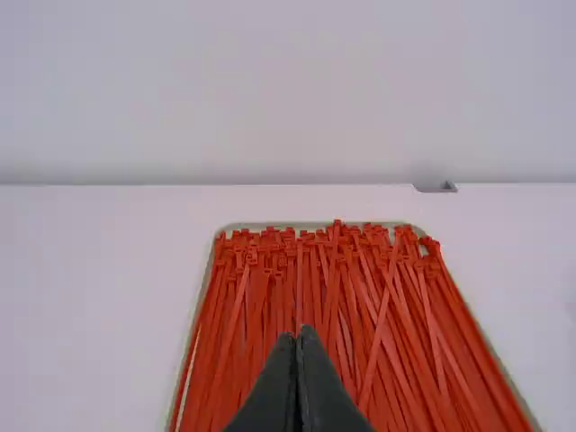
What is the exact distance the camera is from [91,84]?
0.49 meters

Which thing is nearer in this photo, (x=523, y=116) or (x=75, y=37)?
(x=75, y=37)

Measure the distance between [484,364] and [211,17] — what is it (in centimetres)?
49.7

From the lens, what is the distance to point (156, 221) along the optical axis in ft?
1.51

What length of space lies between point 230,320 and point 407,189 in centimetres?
37.0

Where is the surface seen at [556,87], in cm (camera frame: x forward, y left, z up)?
(53.3, -40.0, 20.2)

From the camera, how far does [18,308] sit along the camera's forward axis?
13.05 inches

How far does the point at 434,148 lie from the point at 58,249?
553 mm

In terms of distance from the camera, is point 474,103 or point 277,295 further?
point 474,103

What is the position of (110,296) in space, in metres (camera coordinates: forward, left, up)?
(0.348, 0.185, -0.077)

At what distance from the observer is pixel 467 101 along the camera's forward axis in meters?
0.54

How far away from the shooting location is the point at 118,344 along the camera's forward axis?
30.1cm

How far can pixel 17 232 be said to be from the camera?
0.43 meters

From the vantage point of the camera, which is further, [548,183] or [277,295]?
[548,183]

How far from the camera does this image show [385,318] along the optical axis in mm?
317

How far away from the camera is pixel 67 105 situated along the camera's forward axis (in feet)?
1.66

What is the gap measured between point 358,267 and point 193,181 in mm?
332
